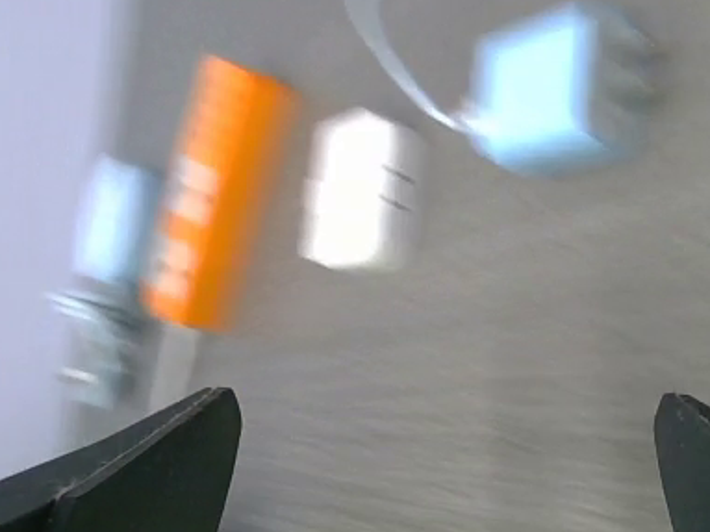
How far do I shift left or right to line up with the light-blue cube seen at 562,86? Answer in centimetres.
Right: 3.3 centimetres.

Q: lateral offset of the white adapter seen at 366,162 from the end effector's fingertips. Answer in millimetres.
Left: 37 millimetres.

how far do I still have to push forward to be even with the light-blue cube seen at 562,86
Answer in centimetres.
10.5 centimetres.

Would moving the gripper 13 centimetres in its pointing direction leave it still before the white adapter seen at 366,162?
Yes.

